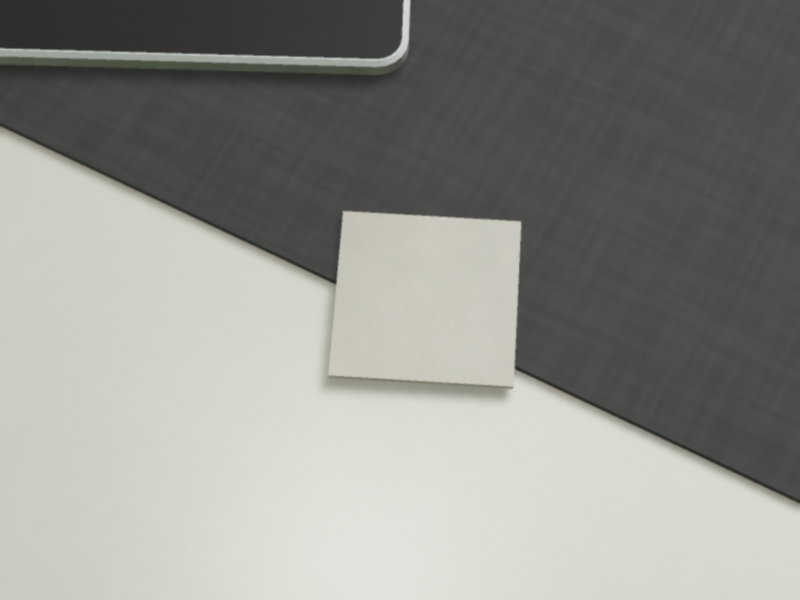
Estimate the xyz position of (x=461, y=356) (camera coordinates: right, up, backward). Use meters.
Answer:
(0.019, -0.017, -0.581)

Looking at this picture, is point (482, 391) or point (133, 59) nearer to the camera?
point (482, 391)

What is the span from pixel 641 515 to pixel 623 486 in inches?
0.41

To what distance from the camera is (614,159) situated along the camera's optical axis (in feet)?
2.007

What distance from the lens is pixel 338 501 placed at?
0.566 m

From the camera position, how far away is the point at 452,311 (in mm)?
587

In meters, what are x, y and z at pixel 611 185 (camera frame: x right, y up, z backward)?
(0.068, 0.037, -0.608)

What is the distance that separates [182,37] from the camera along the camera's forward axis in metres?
0.622

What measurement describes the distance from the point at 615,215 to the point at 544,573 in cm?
12.0

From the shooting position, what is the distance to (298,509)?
56.5cm

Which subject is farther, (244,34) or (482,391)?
(244,34)

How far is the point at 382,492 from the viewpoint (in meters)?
0.567

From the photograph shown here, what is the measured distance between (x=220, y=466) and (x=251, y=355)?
1.47 inches

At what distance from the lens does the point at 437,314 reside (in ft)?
1.925

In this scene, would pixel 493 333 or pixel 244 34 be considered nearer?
pixel 493 333

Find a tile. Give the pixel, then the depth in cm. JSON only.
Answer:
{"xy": [426, 300], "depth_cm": 58.9}

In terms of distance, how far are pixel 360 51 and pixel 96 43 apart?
3.42 inches

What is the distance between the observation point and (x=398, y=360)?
58.0 cm
